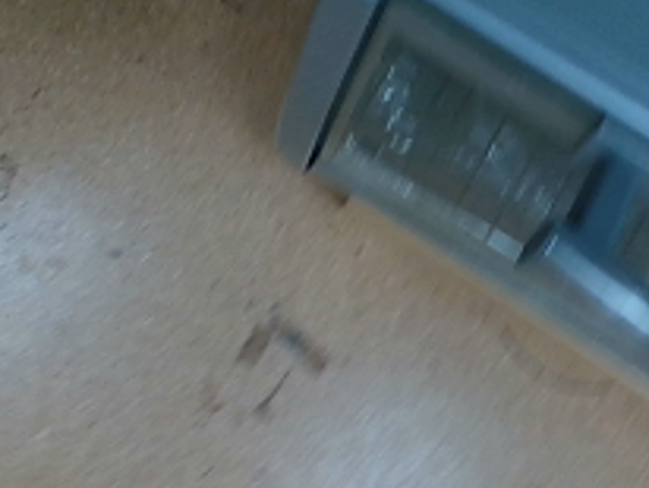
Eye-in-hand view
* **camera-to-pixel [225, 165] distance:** 0.523 m
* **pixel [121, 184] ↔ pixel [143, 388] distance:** 0.109 m
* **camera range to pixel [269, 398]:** 0.517 m
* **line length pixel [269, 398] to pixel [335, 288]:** 0.069 m
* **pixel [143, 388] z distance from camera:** 0.513 m
